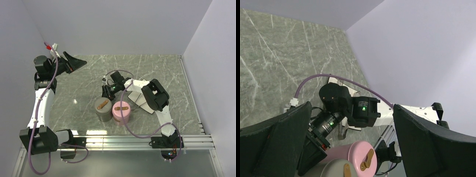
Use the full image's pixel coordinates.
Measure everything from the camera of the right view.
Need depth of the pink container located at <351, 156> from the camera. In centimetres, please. That's 39.3 centimetres.
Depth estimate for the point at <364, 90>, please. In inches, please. 34.9 inches.
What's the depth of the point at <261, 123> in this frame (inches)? Maybe 3.5 inches.
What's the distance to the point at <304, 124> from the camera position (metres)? I'd say 0.130 metres.
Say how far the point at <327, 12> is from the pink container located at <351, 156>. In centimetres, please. Roughly 65.5 centimetres in a straight line.
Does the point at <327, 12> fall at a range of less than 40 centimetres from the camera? No
